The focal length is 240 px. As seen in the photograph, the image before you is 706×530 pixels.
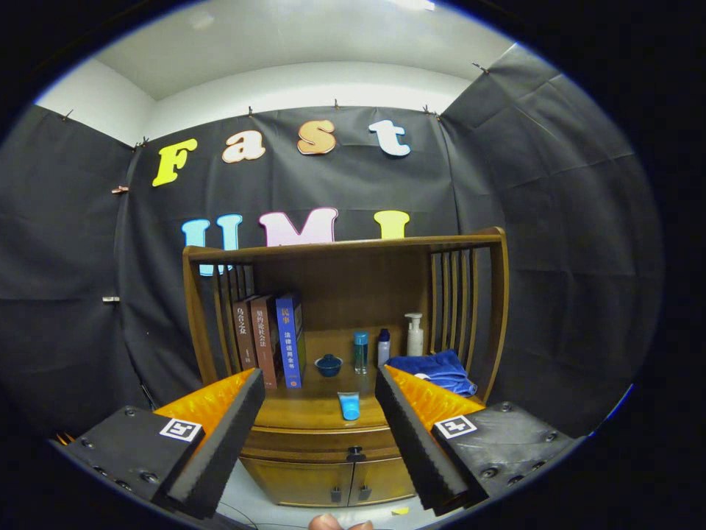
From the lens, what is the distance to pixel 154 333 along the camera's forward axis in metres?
0.883

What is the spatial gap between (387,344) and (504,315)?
33.5 centimetres

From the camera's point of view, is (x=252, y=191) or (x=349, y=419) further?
(x=252, y=191)

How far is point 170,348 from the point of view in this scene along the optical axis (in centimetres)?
89.8

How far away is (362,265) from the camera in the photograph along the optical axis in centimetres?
70.8

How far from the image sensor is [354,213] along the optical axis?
3.460ft

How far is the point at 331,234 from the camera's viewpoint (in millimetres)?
1034

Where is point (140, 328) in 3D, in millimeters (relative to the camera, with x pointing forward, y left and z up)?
(852, 1103, -379)

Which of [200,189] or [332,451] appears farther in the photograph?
[200,189]

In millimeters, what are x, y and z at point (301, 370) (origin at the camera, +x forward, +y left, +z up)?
(552, 124, -310)

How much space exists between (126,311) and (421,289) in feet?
4.626

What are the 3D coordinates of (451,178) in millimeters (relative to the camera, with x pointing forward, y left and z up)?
(1123, -534, 519)

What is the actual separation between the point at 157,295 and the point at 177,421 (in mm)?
1229

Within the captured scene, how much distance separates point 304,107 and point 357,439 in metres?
1.615

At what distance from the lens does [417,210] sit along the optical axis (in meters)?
1.088

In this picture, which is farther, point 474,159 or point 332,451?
point 474,159

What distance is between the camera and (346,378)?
1.899 feet

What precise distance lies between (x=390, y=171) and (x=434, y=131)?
0.485 m

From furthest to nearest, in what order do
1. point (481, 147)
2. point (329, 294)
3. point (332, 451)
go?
point (481, 147) > point (329, 294) > point (332, 451)

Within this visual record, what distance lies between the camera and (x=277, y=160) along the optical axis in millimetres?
1031

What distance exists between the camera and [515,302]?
851 millimetres

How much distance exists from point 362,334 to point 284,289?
10.62 inches

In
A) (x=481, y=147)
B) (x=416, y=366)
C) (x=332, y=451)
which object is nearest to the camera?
(x=332, y=451)
